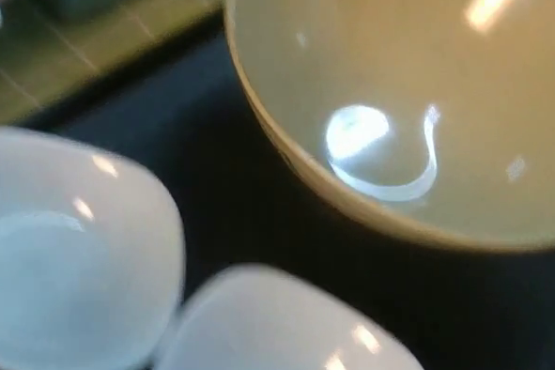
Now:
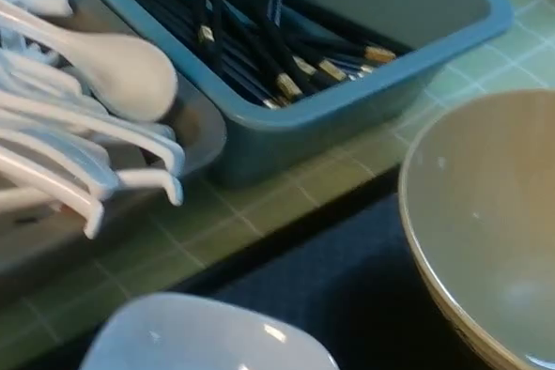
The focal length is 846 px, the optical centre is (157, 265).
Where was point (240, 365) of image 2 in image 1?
[76, 203]
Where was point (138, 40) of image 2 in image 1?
out of view
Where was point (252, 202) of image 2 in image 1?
[88, 37]
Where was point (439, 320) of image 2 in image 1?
[273, 151]
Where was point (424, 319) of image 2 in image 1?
[259, 151]
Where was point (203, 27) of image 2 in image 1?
out of view
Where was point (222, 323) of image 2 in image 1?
[56, 160]
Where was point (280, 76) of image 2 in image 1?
out of view
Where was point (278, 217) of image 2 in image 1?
[116, 53]
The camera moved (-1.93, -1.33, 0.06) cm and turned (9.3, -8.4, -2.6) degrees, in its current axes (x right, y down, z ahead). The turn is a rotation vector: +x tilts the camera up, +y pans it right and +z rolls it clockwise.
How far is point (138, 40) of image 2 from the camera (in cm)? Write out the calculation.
Match in image 1: out of view, so can't triangulate
Depth ≈ 46.6 cm
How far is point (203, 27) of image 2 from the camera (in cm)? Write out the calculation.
Match in image 1: out of view, so can't triangulate
Depth ≈ 56.6 cm
